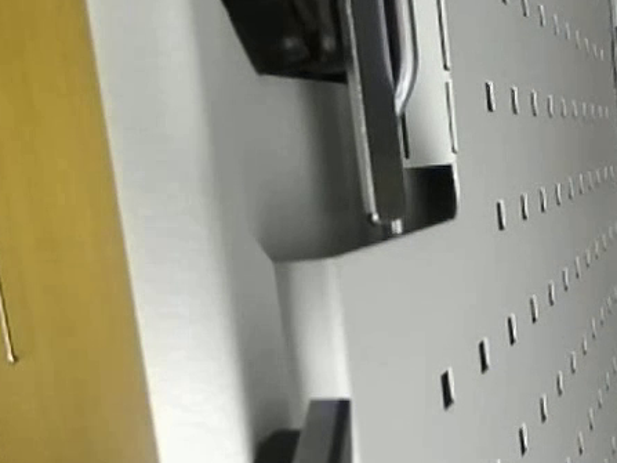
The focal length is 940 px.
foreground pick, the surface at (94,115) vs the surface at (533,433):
The surface at (533,433).
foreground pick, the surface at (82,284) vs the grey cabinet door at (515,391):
The grey cabinet door at (515,391).
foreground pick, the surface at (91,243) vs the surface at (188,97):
The surface at (188,97).
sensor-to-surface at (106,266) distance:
291 centimetres.
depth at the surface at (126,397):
293 centimetres.
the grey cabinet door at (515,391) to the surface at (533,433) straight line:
3 centimetres.
